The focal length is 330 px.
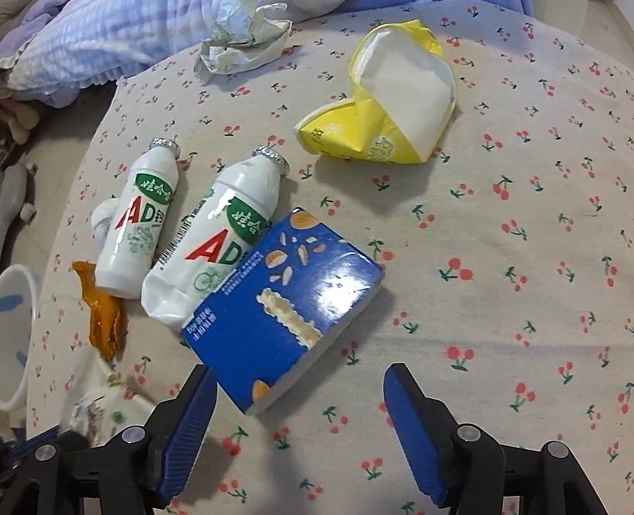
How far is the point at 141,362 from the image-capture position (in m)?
0.18

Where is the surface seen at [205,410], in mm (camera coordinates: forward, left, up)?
(97, 37, -51)

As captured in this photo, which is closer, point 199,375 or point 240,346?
point 199,375

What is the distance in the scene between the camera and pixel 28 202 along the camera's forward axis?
0.85 m

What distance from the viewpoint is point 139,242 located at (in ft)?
0.59

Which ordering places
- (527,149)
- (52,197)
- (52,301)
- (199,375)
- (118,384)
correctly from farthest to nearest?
(52,197), (52,301), (527,149), (118,384), (199,375)

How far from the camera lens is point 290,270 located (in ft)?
0.50

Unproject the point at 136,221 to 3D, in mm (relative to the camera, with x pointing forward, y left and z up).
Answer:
(181, 112, 25)

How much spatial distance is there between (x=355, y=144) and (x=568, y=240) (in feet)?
0.45

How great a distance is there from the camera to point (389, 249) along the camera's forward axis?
17.1 centimetres

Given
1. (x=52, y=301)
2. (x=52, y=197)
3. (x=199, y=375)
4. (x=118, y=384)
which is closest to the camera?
(x=199, y=375)

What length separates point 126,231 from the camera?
0.18 metres

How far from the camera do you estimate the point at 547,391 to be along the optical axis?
12.7 centimetres

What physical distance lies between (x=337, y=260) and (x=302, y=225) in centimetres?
2.7

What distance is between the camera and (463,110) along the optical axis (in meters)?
0.20

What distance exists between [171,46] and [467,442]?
546mm

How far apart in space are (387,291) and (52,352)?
277mm

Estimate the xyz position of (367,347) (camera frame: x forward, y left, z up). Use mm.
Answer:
(155, -25, -44)

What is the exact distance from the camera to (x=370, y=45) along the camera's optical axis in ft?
0.49

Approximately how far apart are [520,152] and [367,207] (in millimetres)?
114

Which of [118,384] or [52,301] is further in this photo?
[52,301]

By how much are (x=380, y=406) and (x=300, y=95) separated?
0.22 meters

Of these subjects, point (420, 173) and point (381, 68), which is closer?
point (381, 68)
